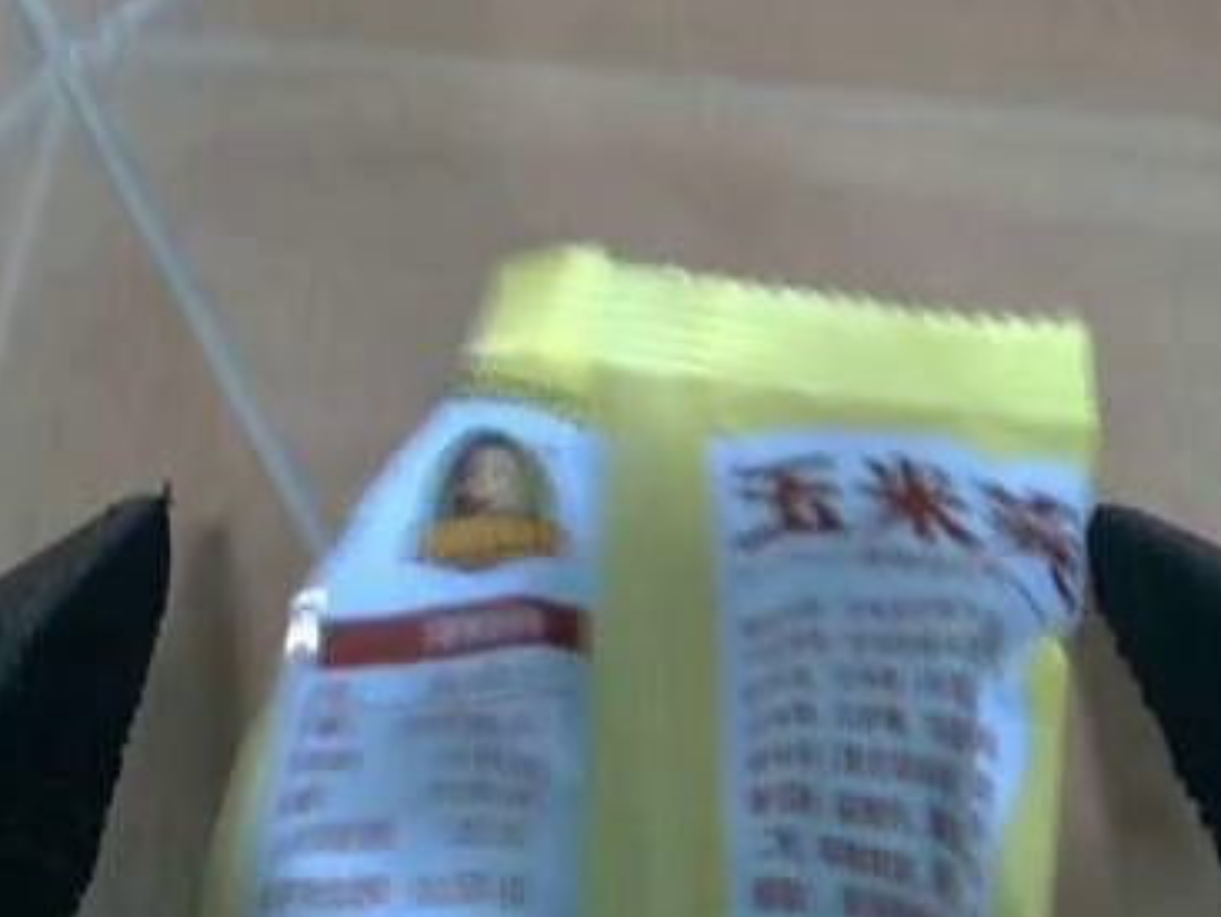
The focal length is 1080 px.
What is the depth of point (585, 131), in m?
0.146
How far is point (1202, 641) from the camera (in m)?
0.100
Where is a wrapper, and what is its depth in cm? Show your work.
Position in the image: (638, 838)
Edges: (251, 741), (1059, 741)
Span in the image = 1059 - 251 = 808 px
True span: about 8.7 cm
Distance = focal length * true span / span in the image = 1080 * 8.7 / 808 = 11.6 cm
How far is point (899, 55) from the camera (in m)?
0.144
